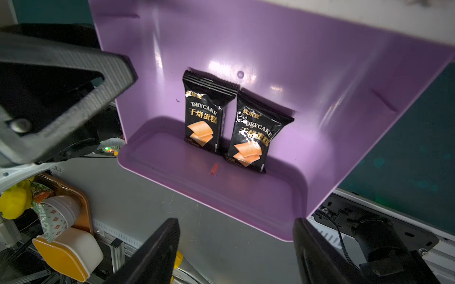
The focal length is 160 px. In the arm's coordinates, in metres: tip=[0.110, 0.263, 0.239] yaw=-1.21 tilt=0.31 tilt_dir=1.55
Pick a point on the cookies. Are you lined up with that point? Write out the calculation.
Cookies: at (253, 138)
Where the gripper would land: (259, 151)
Gap right in the image ≈ -0.008 m
Gap up in the image ≈ 0.017 m
Image right, in the arm's axes = (cos(yaw), sin(yaw)) = (cos(-1.21), sin(-1.21)) = (0.353, -0.936)
Image up, in the arm's axes = (-sin(yaw), cos(yaw)) = (0.936, 0.353)
Move = gap right × image right + gap up × image up = -0.008 × (0.353, -0.936) + 0.017 × (0.936, 0.353) = (0.013, 0.013) m
Goal = tip + move = (0.110, 0.263) + (0.013, 0.013) = (0.123, 0.276) m
Length of the move = √(0.013² + 0.013²) = 0.018 m
Lined up (within 0.02 m)? 0.018 < 0.02, so yes
